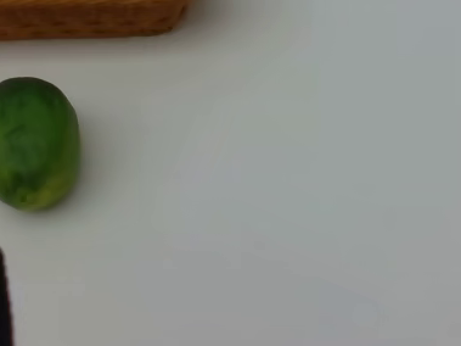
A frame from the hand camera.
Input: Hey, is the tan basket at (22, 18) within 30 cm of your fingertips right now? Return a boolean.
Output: False
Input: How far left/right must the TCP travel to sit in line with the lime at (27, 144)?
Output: Left: 123 mm
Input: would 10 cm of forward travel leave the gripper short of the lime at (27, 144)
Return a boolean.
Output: True
